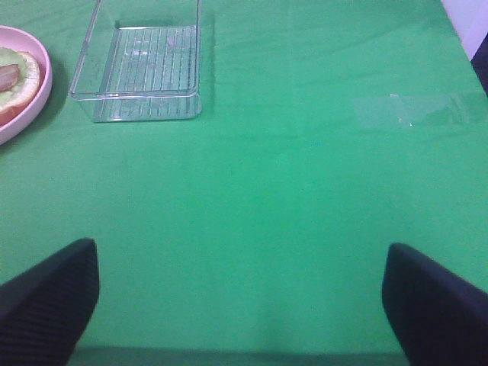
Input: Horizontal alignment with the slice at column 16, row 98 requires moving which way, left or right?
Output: left
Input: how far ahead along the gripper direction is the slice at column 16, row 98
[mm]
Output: about 327mm
